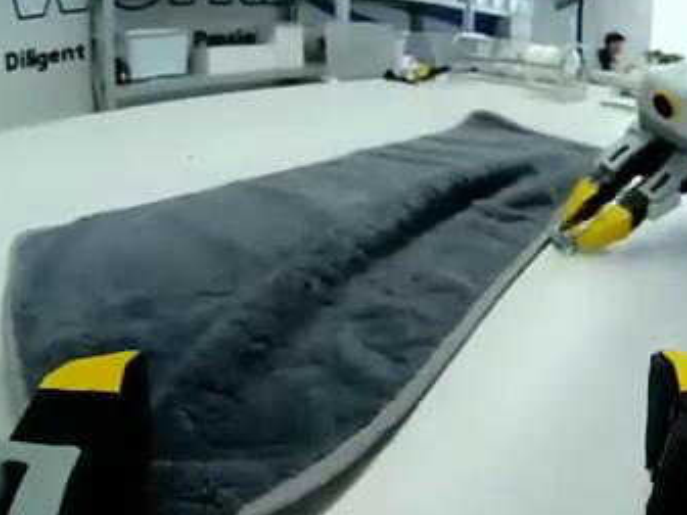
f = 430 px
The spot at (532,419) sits 7 inches from the camera.
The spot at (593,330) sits 9 inches from the camera.
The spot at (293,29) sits 100 inches from the camera.
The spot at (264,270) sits 11 inches from the camera.
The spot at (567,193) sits 16 inches from the camera.
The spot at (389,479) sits 6 inches from the camera.
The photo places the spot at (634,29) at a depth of 166 inches.
